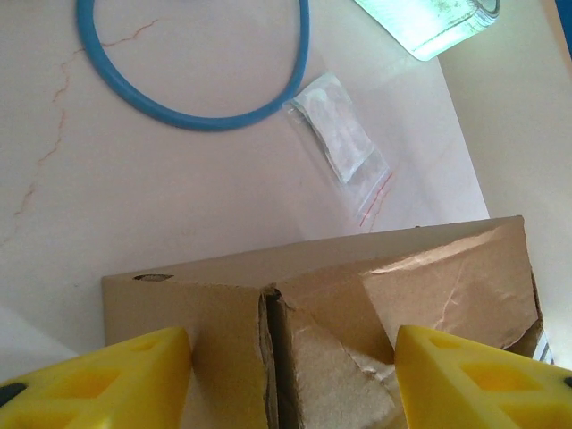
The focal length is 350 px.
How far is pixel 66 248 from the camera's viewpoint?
0.586 feet

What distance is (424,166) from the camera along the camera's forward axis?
0.417 m

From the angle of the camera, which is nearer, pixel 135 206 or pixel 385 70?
pixel 135 206

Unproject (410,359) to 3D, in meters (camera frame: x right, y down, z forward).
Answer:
(0.029, 0.035, 0.083)

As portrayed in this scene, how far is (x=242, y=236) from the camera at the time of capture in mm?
245

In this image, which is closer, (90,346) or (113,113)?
(90,346)

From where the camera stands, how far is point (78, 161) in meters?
0.188

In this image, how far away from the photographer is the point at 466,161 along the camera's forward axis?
49.2cm

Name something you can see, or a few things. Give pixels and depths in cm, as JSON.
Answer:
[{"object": "box", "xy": [403, 277], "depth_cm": 10.0}]

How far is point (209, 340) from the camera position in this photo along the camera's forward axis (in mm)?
87

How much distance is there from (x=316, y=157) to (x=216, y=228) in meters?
0.117

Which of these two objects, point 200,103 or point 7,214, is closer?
point 7,214

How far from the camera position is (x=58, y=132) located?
0.185 meters

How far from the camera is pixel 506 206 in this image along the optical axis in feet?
1.809

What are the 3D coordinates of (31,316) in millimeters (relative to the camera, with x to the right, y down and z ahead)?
(-121, 49, 165)

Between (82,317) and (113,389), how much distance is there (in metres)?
0.138

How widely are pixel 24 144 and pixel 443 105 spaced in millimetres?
475

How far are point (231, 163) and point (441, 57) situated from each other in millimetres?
413
